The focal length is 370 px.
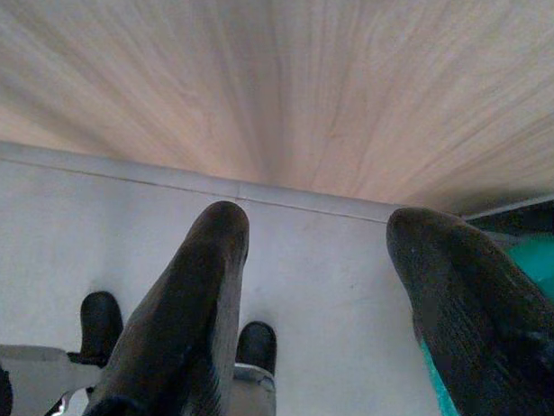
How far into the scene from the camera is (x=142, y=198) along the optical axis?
2.225ft

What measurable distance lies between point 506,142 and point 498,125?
1.42 inches

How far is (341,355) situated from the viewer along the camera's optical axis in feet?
2.059

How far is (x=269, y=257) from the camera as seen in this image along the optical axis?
2.186 ft

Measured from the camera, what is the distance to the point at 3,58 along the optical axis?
1.025 feet

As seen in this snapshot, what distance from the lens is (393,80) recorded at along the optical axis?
243mm

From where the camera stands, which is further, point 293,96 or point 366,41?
point 293,96

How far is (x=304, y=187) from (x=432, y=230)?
1.754 feet

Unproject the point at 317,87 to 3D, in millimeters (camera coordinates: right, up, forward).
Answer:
(30, 91, 271)

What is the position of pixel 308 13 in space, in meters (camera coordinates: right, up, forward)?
(0.017, 0.106, 0.194)

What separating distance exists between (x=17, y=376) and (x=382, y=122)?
0.440 m

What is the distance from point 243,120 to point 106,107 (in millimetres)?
155

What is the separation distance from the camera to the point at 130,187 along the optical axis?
0.681 meters

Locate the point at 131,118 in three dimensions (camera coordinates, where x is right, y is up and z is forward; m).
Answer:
(-0.167, 0.103, 0.412)

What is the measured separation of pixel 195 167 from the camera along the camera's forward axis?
595mm

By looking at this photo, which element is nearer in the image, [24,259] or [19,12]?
[19,12]

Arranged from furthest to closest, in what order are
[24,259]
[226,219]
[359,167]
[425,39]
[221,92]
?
1. [24,259]
2. [359,167]
3. [221,92]
4. [425,39]
5. [226,219]

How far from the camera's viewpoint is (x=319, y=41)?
0.705 ft

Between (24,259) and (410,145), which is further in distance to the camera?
(24,259)

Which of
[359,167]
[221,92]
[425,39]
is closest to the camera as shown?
[425,39]

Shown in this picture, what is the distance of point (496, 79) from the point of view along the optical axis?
0.222 meters

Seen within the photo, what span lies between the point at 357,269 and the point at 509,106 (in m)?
0.433

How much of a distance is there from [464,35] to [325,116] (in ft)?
0.479
